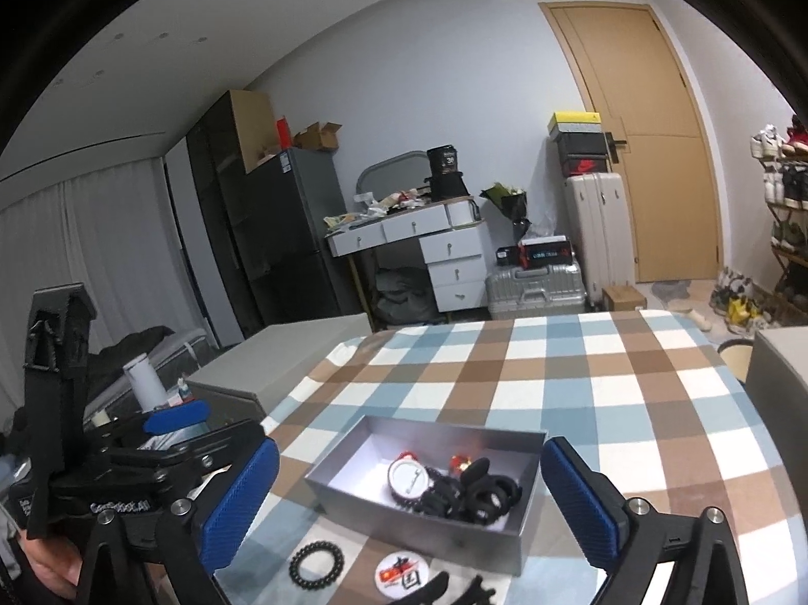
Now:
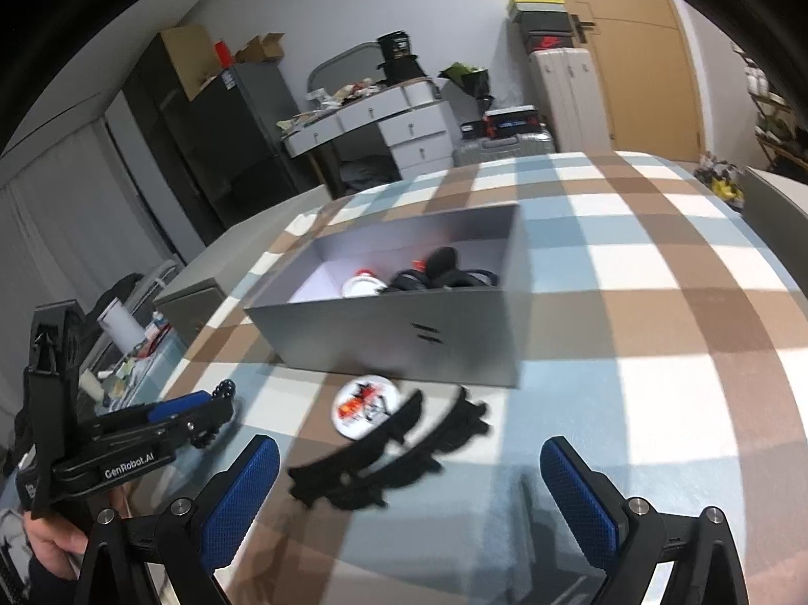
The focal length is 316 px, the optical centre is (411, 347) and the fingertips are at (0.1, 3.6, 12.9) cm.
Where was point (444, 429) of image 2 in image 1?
[461, 603]
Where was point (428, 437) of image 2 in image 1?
out of view
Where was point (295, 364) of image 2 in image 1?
[339, 521]
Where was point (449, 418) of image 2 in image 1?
[466, 596]
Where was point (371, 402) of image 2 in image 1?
[408, 574]
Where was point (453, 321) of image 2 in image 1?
[479, 542]
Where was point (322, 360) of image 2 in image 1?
[366, 530]
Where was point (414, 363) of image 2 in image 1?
[442, 549]
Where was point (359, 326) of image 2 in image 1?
[401, 519]
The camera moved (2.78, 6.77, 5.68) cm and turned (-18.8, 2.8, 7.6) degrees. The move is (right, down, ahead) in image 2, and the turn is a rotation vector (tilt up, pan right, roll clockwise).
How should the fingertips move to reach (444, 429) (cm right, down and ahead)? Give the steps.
Match in image 1: (461, 603)
Lens distortion: too large to triangulate
Depth by eye ≈ 14.8 cm
Right of the camera ≈ 1.6 cm
Down from the camera ≈ 4.0 cm
Offset = (right, down, depth) - fingertips = (1.6, 4.0, 14.8) - (0.1, 3.6, 12.9) = (1.5, 0.4, 1.9) cm
Is that point where the fingertips would close? no
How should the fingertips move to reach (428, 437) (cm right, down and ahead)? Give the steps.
Match in image 1: out of view, so can't triangulate
Depth by eye ≈ 14.8 cm
Right of the camera ≈ 0.8 cm
Down from the camera ≈ 4.4 cm
Offset = (right, down, depth) - fingertips = (0.8, 4.4, 14.8) - (0.1, 3.6, 12.9) = (0.7, 0.8, 1.9) cm
Is that point where the fingertips would close? no
